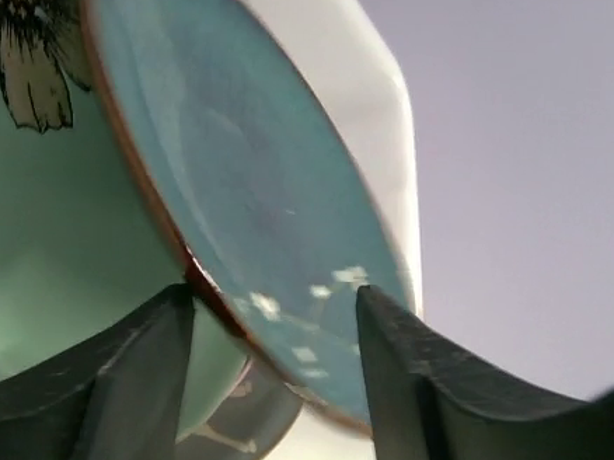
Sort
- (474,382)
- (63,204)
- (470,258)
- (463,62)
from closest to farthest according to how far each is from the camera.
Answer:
(474,382), (63,204), (463,62), (470,258)

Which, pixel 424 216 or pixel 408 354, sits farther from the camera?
pixel 424 216

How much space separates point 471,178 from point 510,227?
54 mm

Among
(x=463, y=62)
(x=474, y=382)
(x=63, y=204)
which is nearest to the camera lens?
(x=474, y=382)

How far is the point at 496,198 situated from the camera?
476mm

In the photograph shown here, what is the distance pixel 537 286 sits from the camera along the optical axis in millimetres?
480

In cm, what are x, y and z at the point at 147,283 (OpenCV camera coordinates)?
(-4.8, 1.6, 16.4)

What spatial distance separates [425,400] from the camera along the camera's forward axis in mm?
77

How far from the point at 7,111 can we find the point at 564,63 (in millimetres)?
412

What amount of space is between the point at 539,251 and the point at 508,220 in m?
0.04

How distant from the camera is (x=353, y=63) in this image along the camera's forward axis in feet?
1.20

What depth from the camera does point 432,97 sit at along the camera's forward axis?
478 mm

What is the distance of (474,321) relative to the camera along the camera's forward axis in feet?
1.68

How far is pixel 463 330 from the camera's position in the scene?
51.8cm

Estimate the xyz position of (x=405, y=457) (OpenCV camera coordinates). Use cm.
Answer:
(1.7, 3.8, 9.2)

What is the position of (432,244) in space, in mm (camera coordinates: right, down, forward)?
(116, 14, 510)

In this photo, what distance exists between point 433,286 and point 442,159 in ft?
0.40

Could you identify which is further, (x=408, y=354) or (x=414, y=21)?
(x=414, y=21)

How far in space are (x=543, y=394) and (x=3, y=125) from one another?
14.4cm

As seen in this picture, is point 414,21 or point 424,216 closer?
point 414,21

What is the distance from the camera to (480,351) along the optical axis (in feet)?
1.69

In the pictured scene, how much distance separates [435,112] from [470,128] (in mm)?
33

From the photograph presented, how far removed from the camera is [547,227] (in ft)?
1.52
